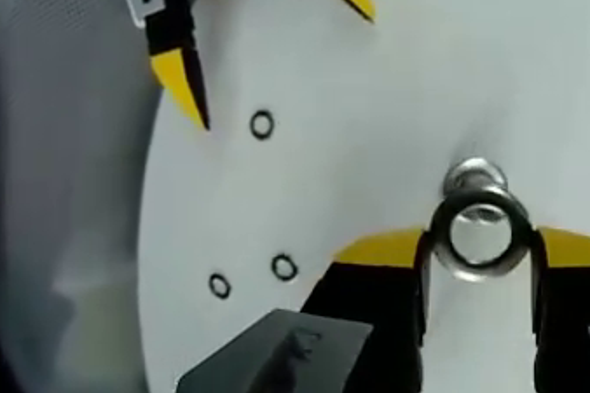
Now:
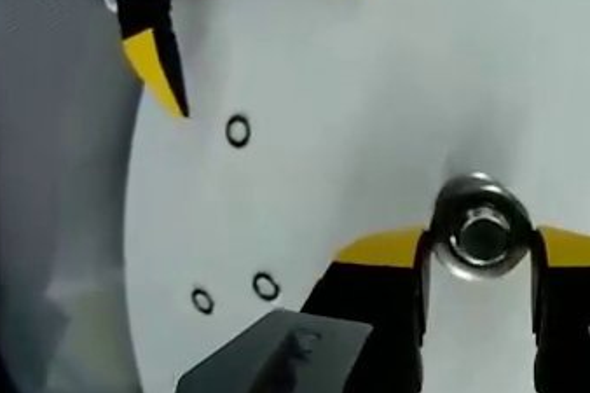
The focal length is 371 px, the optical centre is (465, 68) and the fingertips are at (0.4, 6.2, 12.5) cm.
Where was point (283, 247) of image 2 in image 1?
[298, 233]
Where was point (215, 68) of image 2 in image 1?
[234, 81]
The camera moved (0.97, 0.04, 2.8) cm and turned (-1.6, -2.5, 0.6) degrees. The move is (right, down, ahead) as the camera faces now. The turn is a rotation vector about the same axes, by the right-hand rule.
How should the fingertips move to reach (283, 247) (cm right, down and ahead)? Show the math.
Same point in image 1: (298, 233)
Lens distortion: too large to triangulate
Depth by eye ≈ 17.0 cm
Right of the camera ≈ -10.1 cm
Down from the camera ≈ 9.9 cm
From the fingertips = (right, down, depth) − fingertips = (-10.1, 9.9, 17.0) − (0.4, 6.2, 12.5) = (-10.5, 3.7, 4.5) cm
Would the fingertips close on that exact spot? no
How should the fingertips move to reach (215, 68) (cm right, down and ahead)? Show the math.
Same point in image 1: (234, 81)
Lens distortion: too large to triangulate
Depth by eye ≈ 18.8 cm
Right of the camera ≈ -15.2 cm
Down from the camera ≈ 0.0 cm
From the fingertips = (right, down, depth) − fingertips = (-15.2, 0.0, 18.8) − (0.4, 6.2, 12.5) = (-15.6, -6.2, 6.3) cm
Would the fingertips close on that exact spot? no
